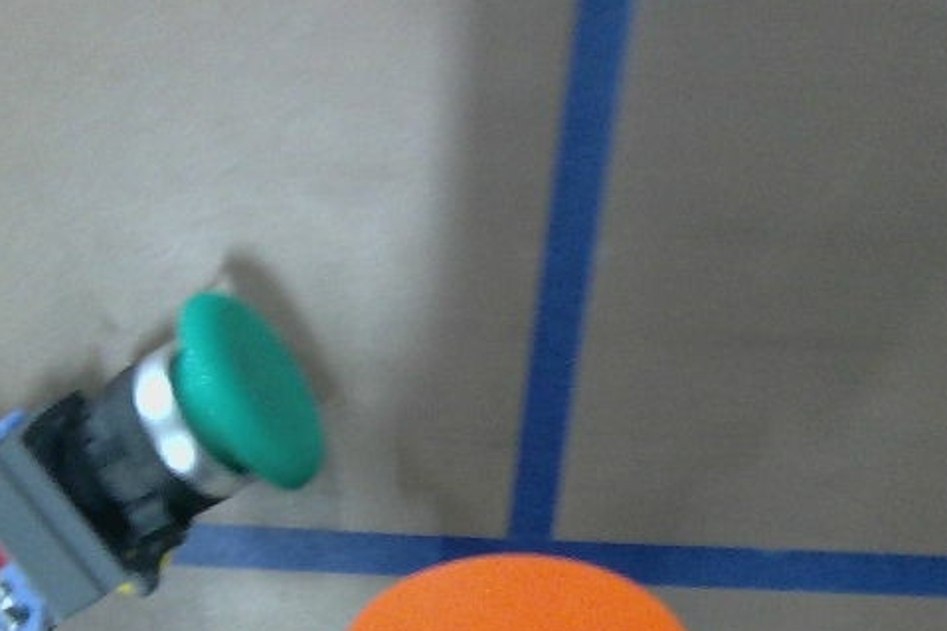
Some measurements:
- Give your best guess for how wide the green-capped button at (248, 404) is.
- approx. 36mm
- What distance separates the green-capped button at (248, 404) from the camera?
- approx. 150mm
